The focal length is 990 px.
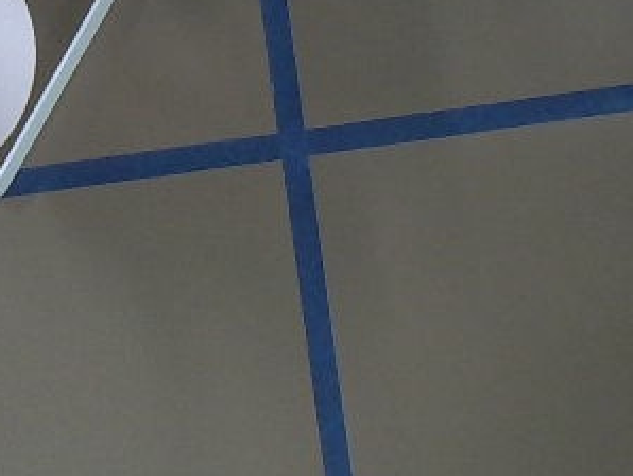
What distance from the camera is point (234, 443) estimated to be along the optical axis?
363 millimetres

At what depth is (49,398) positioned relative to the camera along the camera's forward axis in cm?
36.3

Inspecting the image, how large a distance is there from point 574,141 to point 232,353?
0.15 metres

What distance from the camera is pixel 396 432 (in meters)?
0.36

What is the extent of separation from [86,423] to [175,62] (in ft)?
0.45

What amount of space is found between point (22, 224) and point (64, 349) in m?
0.05

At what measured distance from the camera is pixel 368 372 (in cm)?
36.2

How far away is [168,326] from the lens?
0.36 metres

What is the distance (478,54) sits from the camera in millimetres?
358

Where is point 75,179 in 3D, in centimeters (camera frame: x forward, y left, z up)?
(36.0, 8.7, 2.1)

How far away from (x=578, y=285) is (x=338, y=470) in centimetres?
11.1

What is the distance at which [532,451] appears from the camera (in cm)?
36.3

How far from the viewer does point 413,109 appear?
35.8cm

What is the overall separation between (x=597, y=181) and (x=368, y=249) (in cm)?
8.7

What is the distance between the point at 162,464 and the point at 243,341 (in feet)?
0.18

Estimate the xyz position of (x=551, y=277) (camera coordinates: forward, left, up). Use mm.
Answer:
(361, -86, -14)

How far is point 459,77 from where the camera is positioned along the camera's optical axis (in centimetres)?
35.8

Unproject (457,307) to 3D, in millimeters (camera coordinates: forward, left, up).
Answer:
(361, -52, -25)
